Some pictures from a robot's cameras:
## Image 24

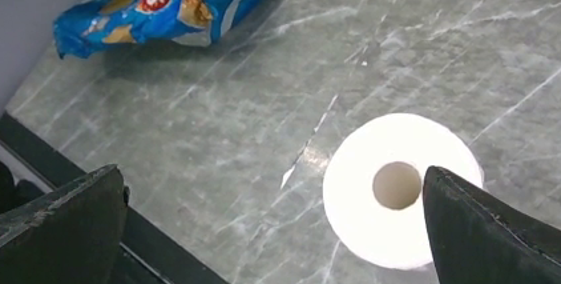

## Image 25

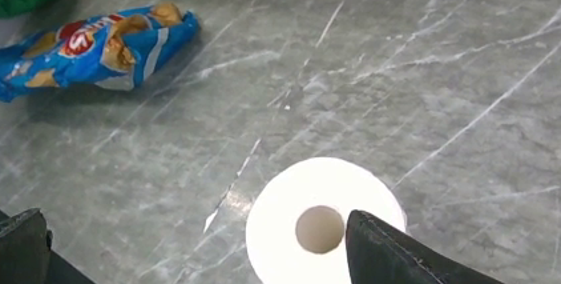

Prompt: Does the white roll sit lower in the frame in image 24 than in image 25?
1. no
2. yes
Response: 1

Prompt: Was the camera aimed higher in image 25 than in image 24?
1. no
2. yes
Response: 2

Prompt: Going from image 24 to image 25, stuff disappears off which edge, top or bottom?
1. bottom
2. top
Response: 1

